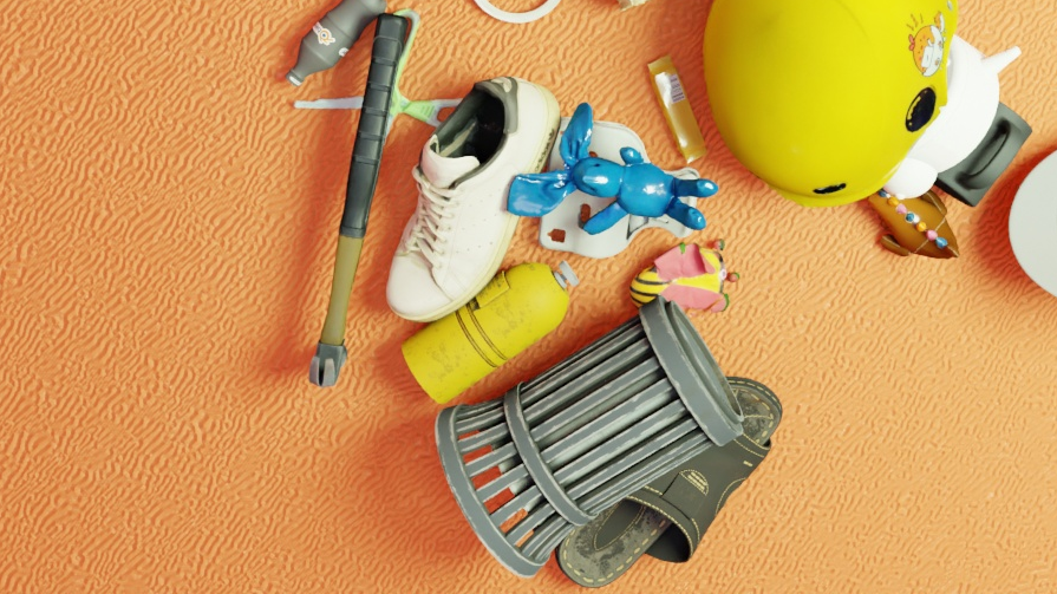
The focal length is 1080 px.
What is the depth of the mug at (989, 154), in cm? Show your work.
Edges: (1019, 115), (952, 197)
Real size ≈ 9.5 cm
Size in the image = sqrt((1019 - 952)^2 + (197 - 115)^2) = 106 px
Depth = focal length * real size / size in the image = 1080 * 9.5 / 106 = 96.8 cm
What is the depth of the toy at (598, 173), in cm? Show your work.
Edges: (561, 137), (705, 227)
Real size ≈ 14.6 cm
Size in the image = sqrt((705 - 561)^2 + (227 - 137)^2) = 170 px
Depth = focal length * real size / size in the image = 1080 * 14.6 / 170 = 92.8 cm
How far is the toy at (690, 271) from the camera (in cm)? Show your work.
Edges: (633, 277), (738, 277)
Real size ≈ 9.8 cm
Size in the image = 738 - 633 = 105 px
Depth = focal length * real size / size in the image = 1080 * 9.8 / 105 = 100.8 cm
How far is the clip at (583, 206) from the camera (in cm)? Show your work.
Edges: (538, 230), (692, 230)
Real size ≈ 14.1 cm
Size in the image = 692 - 538 = 154 px
Depth = focal length * real size / size in the image = 1080 * 14.1 / 154 = 98.9 cm
